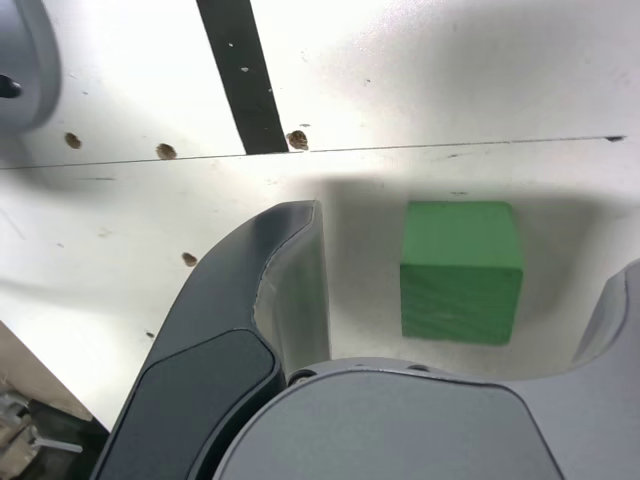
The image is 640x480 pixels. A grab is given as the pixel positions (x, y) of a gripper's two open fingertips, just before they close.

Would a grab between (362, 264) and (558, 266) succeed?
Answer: Yes

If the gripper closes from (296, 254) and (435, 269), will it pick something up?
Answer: No

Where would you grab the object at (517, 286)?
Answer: [[379, 250], [538, 256]]

